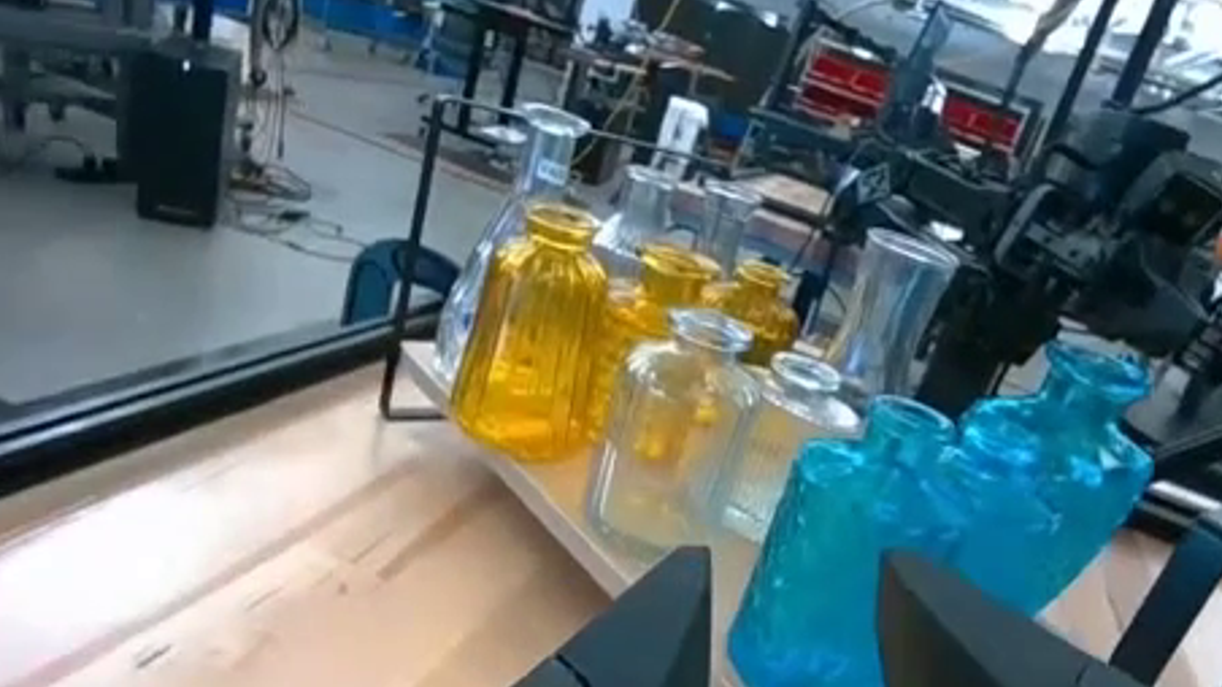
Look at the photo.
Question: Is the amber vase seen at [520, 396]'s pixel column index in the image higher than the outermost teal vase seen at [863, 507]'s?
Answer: no

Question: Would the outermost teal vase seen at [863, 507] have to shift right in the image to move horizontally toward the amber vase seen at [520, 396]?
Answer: no

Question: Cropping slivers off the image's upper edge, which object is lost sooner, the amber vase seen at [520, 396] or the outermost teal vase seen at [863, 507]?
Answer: the amber vase

